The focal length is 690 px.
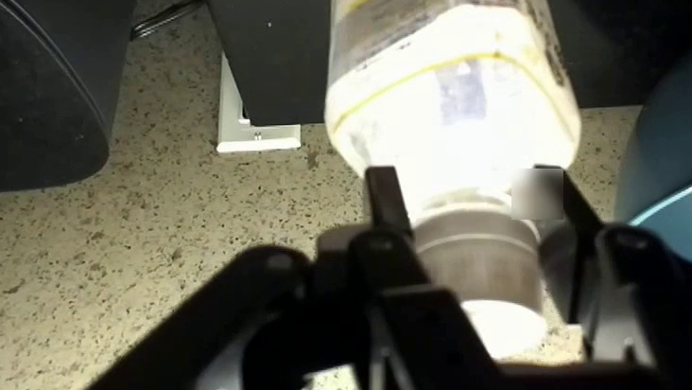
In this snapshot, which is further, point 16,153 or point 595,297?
point 16,153

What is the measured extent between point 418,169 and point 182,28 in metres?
0.496

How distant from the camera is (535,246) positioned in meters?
0.159

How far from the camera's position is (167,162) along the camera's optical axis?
1.866 feet

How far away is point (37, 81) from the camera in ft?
1.349

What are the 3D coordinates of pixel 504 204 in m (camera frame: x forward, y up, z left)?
(0.161, -0.002, -0.037)

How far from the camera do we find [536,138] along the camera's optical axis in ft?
0.557

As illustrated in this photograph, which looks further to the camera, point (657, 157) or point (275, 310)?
point (657, 157)

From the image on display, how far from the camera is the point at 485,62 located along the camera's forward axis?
0.167 m

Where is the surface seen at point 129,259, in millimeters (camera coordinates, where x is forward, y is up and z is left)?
(539, -50, 167)

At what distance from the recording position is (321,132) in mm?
573

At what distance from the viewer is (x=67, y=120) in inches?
17.68

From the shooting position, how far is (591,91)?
18.76 inches

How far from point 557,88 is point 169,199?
0.429 meters

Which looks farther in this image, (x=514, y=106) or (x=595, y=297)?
(x=514, y=106)

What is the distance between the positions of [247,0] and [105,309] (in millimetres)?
273

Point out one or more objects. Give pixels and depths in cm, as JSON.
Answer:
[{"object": "bottle", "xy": [445, 11], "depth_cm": 17.0}]

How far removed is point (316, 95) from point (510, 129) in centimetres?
30.8
